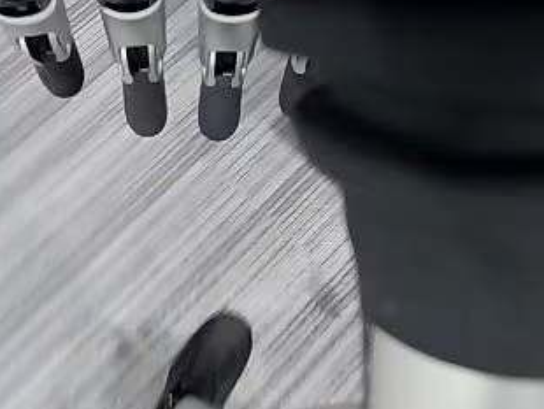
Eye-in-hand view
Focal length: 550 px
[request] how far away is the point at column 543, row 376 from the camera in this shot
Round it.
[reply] The depth is 8 centimetres.
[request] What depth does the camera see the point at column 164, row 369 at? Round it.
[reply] The camera is 55 centimetres from the point at column 164, row 369.
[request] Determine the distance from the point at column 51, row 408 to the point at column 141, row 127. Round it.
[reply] ~43 centimetres
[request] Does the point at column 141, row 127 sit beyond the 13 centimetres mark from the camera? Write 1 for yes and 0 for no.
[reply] 1
